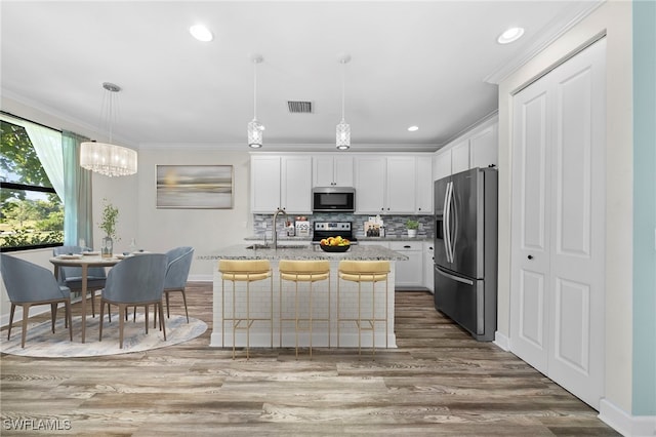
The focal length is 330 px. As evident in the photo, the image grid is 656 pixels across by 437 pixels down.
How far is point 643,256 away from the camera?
1.78 m

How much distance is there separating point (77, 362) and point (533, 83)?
4.42 meters

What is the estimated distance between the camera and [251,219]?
240 inches

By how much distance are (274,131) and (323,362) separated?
11.8 feet

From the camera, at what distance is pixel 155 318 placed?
3.47m

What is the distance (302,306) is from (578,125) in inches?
102

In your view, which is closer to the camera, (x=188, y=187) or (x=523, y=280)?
(x=523, y=280)

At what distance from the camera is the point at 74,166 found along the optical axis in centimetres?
448

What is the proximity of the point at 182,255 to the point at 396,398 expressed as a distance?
2.77m

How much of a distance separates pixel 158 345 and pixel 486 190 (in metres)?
3.50

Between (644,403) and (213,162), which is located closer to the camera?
(644,403)

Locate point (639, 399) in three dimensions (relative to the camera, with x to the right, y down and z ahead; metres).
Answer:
(1.70, 0.99, 1.79)

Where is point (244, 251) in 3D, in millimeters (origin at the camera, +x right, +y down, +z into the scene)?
(-809, 323, 3174)

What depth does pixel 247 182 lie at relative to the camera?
20.0 feet

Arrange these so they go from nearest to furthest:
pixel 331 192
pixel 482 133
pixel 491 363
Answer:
pixel 491 363, pixel 482 133, pixel 331 192

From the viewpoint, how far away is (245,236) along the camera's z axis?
613cm

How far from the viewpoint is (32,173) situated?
4094mm

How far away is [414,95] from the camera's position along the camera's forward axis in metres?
3.68

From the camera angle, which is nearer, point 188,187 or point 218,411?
point 218,411

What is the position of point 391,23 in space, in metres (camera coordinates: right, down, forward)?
(0.45, -1.39, 2.33)

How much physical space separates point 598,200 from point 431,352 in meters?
1.78

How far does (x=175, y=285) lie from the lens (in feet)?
12.3

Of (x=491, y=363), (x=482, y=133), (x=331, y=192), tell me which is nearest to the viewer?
(x=491, y=363)
